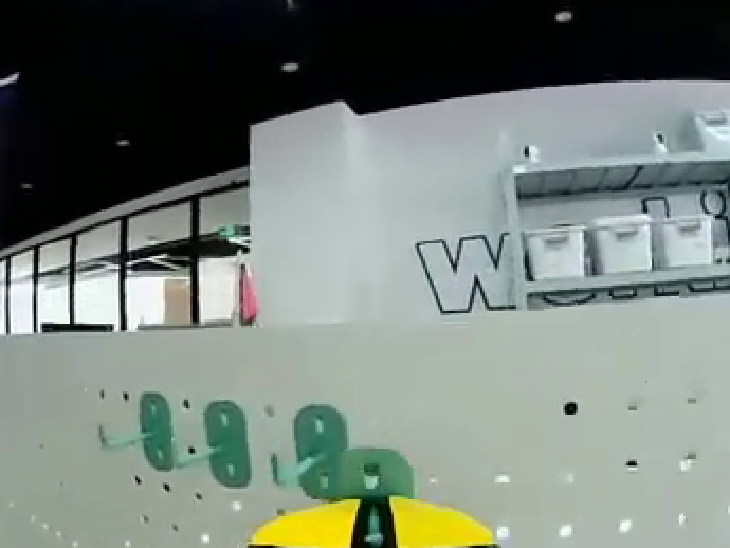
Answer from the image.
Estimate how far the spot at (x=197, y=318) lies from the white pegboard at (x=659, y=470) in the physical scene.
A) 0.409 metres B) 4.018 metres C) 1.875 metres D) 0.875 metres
B
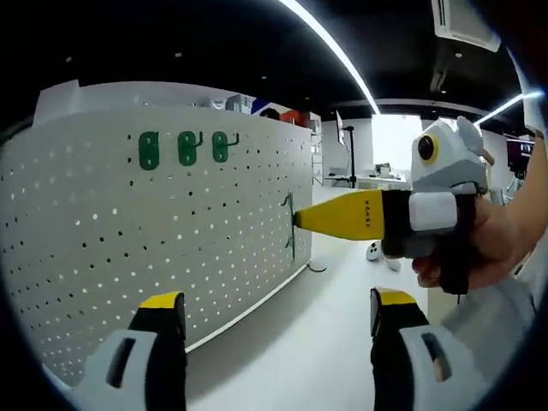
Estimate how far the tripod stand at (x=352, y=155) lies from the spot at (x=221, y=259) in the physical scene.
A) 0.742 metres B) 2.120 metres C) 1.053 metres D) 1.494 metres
B
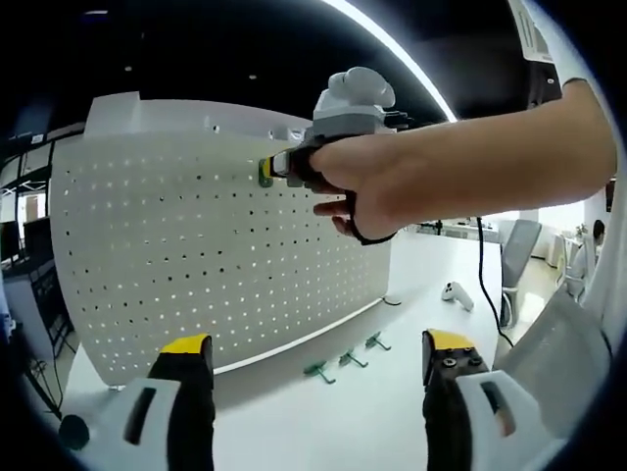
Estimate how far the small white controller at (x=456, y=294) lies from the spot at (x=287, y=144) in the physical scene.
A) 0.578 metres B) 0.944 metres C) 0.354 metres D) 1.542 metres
A
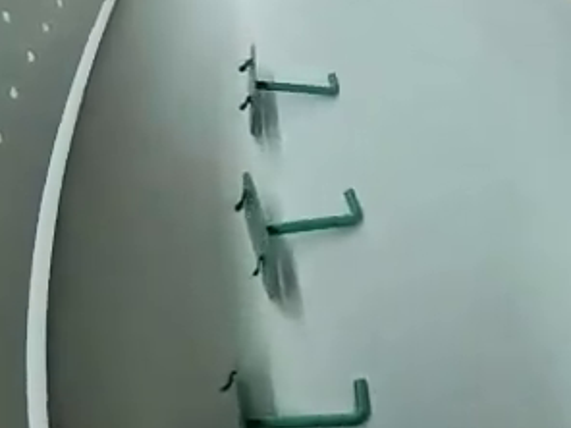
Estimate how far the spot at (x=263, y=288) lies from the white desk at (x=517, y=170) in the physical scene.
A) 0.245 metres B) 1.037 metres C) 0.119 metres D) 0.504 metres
C
